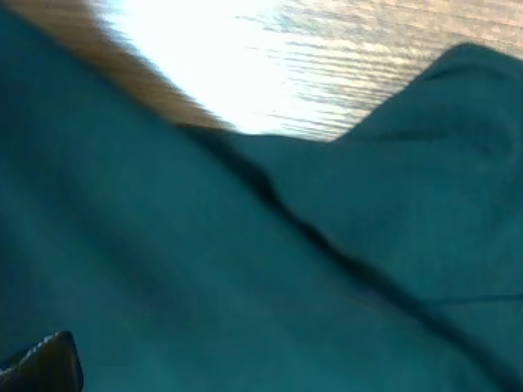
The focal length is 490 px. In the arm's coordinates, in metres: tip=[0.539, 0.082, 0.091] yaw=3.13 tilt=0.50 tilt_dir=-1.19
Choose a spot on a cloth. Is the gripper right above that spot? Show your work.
Cloth: pixel (313, 294)
Spot straight below the gripper: (375, 275)
Error right in the picture ≈ -0.025 m
Error up in the picture ≈ -0.009 m
Picture right, in the arm's axes = (cos(yaw), sin(yaw)) = (cos(3.13), sin(3.13)) = (-1.000, 0.012)
Picture up, in the arm's axes = (-sin(yaw), cos(yaw)) = (-0.012, -1.000)
Move = error right × picture right + error up × picture up = -0.025 × (-1.000, 0.012) + (-0.009) × (-0.012, -1.000) = (0.025, 0.009) m
Target = tip + move = (0.539, 0.082) + (0.025, 0.009) = (0.564, 0.091) m
Length of the move = √(0.025² + 0.009²) = 0.027 m
Lined up (within 0.02 m)? 0.027 ≥ 0.02, so no
